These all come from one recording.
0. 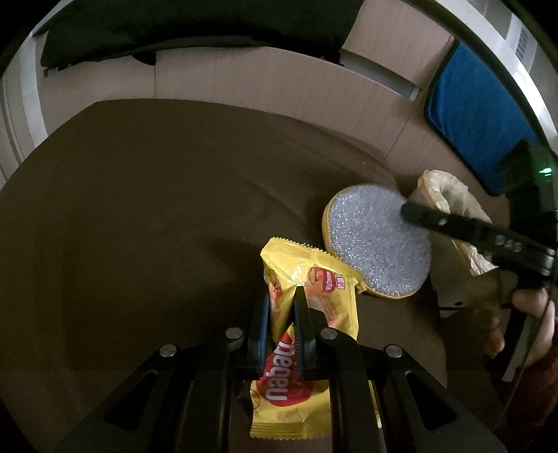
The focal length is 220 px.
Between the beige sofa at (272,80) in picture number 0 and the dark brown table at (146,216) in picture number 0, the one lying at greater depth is the beige sofa.
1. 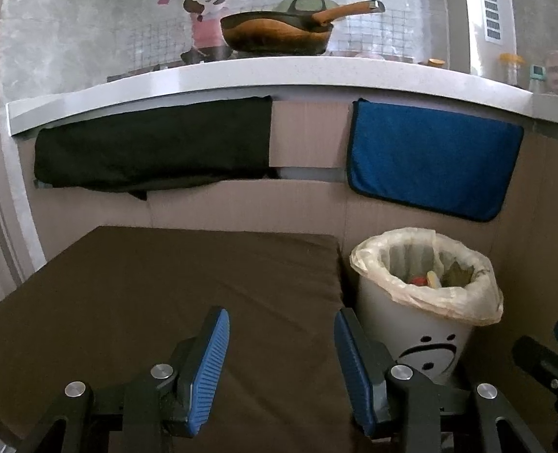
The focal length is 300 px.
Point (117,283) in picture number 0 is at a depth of 10.5 centimeters.
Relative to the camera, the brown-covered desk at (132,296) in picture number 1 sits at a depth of 41.1 centimeters.
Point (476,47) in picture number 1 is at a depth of 67.9 centimeters.
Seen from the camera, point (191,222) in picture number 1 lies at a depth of 64.9 centimeters.
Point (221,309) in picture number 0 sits 11.7 centimeters from the camera.
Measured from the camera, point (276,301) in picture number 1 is 41.3 centimeters away.
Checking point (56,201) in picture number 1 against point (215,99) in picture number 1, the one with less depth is point (215,99) in picture number 1.
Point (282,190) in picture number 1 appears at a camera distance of 59.2 centimeters.
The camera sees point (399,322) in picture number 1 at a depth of 39.4 centimeters.
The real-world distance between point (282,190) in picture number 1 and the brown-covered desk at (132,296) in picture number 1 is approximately 34.3 centimeters.
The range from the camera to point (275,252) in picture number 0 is 11.2 centimeters.
